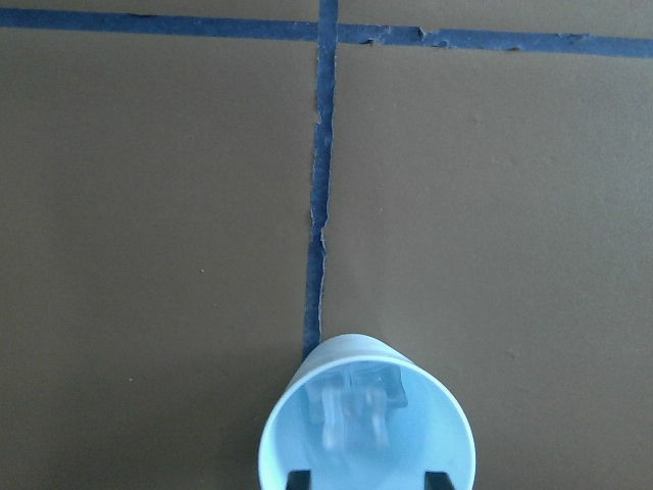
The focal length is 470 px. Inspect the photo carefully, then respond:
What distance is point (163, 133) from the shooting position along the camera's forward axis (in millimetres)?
244

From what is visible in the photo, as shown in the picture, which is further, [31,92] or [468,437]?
[31,92]

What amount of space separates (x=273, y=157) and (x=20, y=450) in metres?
0.20

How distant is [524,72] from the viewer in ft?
0.80

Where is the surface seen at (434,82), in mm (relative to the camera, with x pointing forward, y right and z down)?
(244, 55, -83)

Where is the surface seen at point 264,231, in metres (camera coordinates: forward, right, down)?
(0.246, -0.033, -0.006)

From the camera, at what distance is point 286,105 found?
0.800 feet

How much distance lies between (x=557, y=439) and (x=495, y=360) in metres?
0.05

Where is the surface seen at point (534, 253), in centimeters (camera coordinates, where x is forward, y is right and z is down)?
(24.8, 10.8, 0.5)

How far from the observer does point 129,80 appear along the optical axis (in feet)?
0.80

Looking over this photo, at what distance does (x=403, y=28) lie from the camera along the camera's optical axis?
0.798ft

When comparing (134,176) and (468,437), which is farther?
(134,176)

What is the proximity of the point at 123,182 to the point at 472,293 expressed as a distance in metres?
0.19

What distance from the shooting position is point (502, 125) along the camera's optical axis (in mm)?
245

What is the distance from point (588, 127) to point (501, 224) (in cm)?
6.8

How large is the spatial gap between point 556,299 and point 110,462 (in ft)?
0.82

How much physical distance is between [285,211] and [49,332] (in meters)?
0.14

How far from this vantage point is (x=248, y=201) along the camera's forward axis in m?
0.24

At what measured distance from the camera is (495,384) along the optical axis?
250mm

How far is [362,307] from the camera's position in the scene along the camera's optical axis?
24.8 cm
